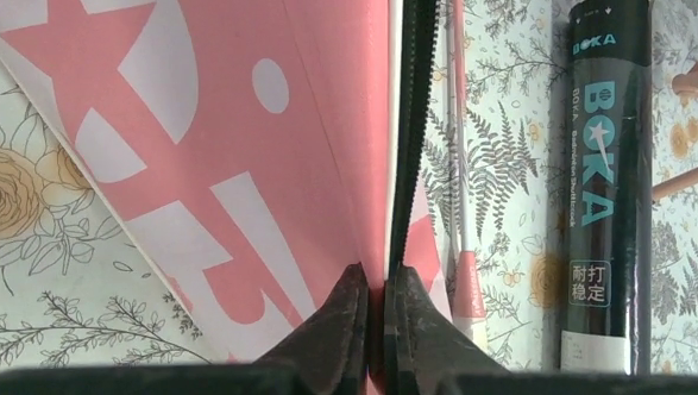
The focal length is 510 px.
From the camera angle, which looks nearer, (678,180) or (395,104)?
(395,104)

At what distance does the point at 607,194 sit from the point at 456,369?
0.349 metres

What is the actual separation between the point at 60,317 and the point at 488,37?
334mm

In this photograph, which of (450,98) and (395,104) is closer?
(395,104)

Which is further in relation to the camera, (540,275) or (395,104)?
(540,275)

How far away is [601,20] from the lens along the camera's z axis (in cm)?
39.9

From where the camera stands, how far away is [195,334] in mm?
260

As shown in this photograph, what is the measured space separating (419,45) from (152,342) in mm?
204

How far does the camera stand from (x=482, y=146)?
0.377m

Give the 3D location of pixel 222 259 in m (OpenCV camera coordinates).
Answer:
(-0.055, 0.028, 0.231)

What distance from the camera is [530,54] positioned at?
1.366 ft

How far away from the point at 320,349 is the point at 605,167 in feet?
1.173

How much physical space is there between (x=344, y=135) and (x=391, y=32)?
2.5cm

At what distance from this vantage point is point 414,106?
115mm

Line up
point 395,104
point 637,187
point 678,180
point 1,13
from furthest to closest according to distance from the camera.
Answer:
point 678,180
point 637,187
point 1,13
point 395,104

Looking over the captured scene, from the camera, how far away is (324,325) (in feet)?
0.319

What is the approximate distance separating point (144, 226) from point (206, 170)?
0.182 feet

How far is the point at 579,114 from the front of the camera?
39.9 centimetres

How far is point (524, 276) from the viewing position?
39.0 cm

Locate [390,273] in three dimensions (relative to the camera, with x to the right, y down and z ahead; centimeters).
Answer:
(1.1, 2.0, 13.1)

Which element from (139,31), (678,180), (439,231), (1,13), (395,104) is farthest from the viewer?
(678,180)

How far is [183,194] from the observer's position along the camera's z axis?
0.749ft

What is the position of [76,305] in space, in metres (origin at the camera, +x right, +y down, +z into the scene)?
(-0.121, 0.048, 0.236)
